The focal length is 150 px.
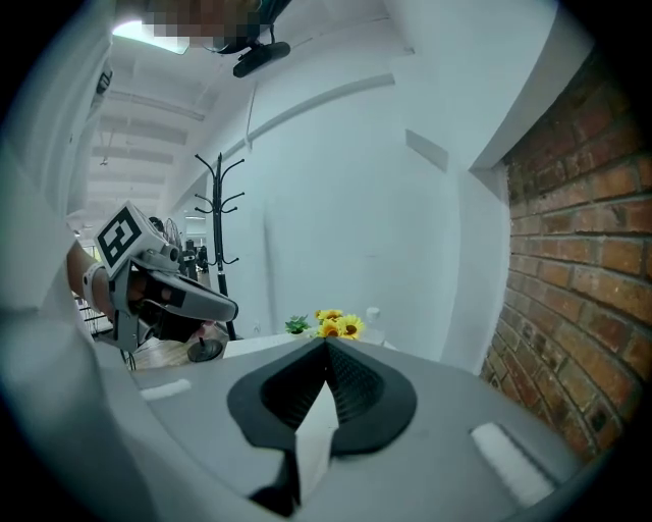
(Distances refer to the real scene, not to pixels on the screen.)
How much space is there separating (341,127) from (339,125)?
0.025 meters

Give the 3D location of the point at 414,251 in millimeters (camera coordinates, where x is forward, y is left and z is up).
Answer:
(664, -413, 44)

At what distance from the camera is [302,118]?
868 millimetres

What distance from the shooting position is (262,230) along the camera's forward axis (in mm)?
1140

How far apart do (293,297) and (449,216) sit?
3.318 feet

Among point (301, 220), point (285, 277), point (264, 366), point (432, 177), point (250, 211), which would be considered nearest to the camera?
point (264, 366)

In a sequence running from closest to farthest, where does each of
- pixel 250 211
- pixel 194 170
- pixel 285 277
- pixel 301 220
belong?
pixel 301 220 → pixel 285 277 → pixel 250 211 → pixel 194 170

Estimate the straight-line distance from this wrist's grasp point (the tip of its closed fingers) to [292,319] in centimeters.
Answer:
53.1

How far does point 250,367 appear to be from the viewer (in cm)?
5.9

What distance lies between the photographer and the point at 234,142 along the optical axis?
46.64 inches

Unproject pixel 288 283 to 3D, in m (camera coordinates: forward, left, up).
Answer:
(1.059, 0.261, -0.164)

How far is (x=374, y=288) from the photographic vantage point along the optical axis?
773 mm

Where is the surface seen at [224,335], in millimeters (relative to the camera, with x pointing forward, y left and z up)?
(1724, 1355, -1008)

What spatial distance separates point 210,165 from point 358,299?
7.307 ft

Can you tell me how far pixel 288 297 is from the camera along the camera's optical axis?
1.074 m

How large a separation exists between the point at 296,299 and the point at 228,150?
1.642 m

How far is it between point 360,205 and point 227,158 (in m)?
1.607

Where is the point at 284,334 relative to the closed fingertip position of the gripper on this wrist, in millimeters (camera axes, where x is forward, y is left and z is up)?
(505, 170, -266)

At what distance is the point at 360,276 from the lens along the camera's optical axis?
807mm

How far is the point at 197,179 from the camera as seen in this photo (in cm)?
170.7

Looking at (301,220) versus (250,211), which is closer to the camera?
(301,220)

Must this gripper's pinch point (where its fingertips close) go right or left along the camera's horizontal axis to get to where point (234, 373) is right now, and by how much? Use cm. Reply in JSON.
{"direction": "left", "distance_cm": 3.2}

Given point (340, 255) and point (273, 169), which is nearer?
point (340, 255)

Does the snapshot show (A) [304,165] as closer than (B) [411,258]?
No

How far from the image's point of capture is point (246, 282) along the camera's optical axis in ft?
4.329

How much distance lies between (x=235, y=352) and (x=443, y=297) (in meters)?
0.895

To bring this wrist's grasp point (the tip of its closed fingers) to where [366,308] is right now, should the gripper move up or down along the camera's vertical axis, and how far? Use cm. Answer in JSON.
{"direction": "down", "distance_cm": 20.6}
